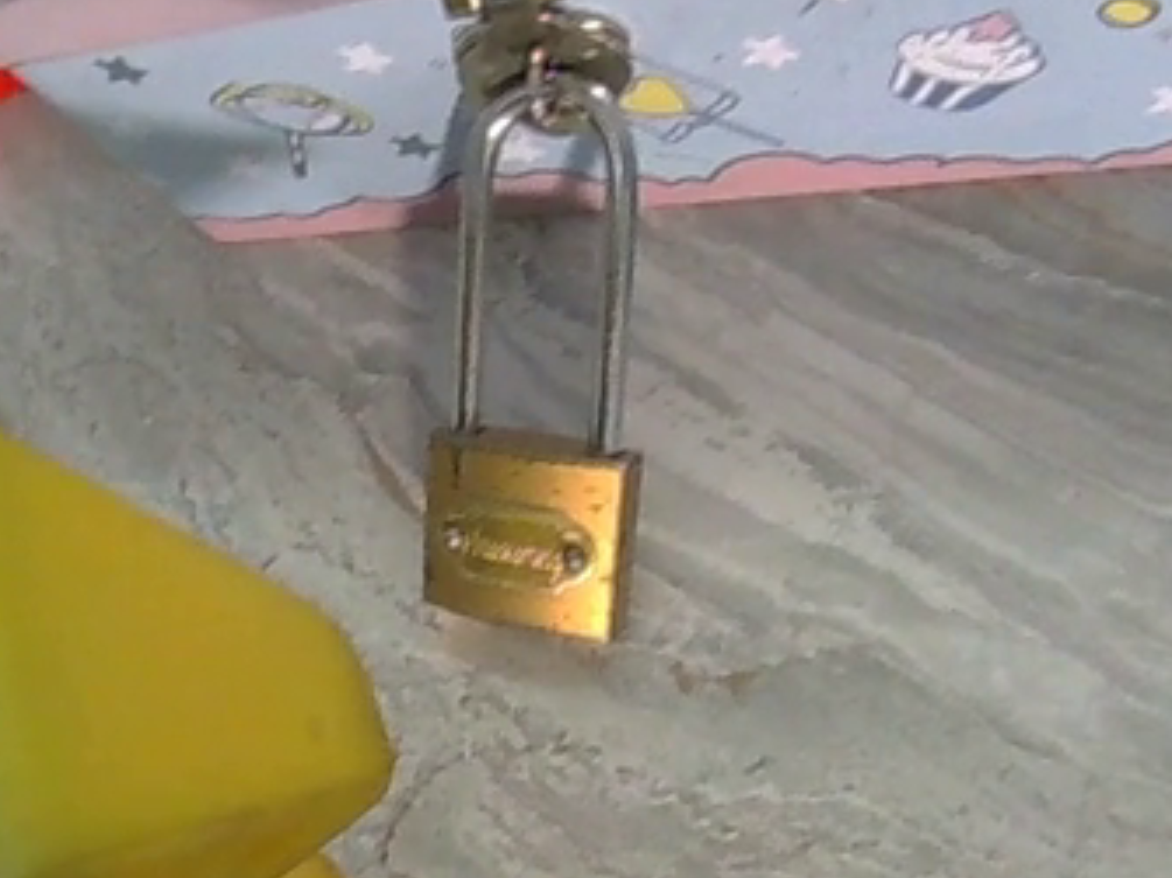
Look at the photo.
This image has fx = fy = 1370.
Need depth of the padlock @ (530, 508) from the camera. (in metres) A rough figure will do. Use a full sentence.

The range from the camera to the padlock @ (530, 508) is 0.19 metres.

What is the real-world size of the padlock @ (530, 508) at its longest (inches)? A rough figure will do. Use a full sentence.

The estimated length of the padlock @ (530, 508) is 3 inches.

